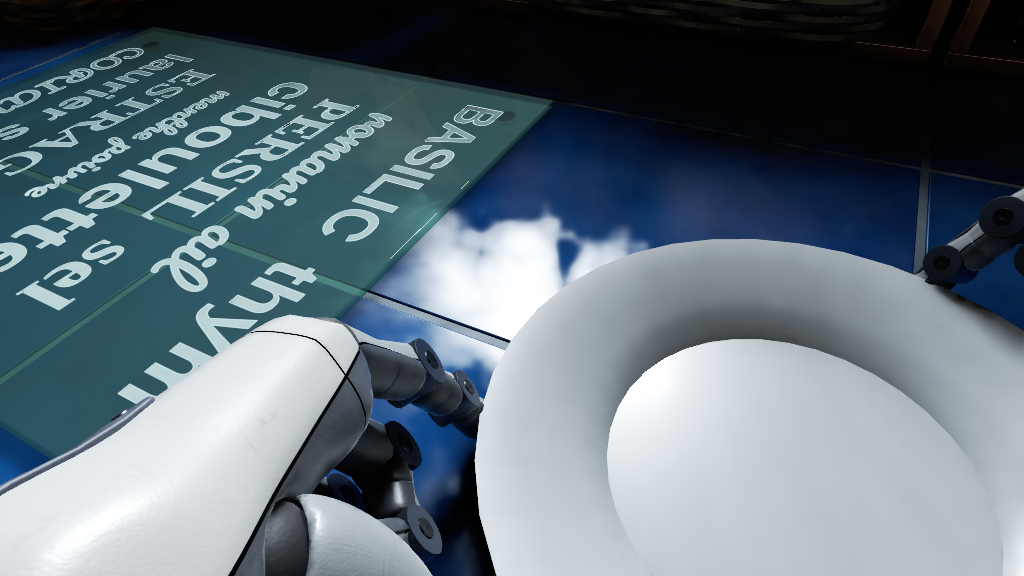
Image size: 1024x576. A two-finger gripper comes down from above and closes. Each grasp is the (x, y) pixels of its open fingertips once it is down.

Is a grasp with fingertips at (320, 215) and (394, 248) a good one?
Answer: Yes

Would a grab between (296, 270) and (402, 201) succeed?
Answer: No

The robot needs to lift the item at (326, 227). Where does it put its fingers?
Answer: [[322, 222], [388, 240]]

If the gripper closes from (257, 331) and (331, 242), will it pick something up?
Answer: No

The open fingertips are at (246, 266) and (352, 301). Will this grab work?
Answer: Yes

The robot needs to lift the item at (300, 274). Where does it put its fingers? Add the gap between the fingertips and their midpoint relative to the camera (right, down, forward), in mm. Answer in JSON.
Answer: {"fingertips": [[212, 322], [341, 275]], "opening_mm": 61, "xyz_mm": [-109, 5, 285]}

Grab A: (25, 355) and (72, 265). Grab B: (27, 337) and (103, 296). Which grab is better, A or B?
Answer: B

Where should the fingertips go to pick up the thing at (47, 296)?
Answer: [[11, 285], [96, 329]]

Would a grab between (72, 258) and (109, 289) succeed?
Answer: Yes

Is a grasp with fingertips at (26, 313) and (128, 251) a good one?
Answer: No

